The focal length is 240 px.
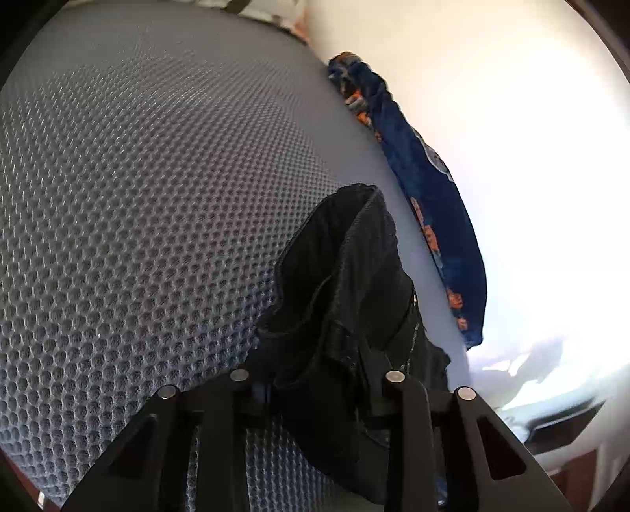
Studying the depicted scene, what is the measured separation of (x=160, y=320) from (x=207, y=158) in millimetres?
85

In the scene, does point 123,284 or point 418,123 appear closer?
point 123,284

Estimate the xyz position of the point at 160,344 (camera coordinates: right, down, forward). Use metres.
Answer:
(-0.057, 0.029, 0.072)

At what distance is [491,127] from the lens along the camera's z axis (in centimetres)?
36.4

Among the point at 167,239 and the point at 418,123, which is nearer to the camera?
the point at 167,239

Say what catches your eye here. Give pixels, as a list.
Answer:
- pants (347, 299)

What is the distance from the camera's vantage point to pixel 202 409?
5.8cm

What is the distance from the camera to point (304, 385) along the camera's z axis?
73 mm

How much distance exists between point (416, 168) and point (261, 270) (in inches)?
15.50

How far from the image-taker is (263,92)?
0.17 meters

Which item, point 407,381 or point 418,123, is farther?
point 418,123

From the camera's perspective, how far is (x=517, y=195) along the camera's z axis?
41.1 cm

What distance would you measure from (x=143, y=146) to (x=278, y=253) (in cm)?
9.5

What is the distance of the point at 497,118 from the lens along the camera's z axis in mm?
344

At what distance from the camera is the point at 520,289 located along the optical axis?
1.713ft

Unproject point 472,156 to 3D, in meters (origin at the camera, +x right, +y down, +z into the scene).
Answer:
(0.349, -0.242, 0.418)

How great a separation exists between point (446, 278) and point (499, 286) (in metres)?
0.23

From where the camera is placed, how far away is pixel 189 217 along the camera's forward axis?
0.10 meters
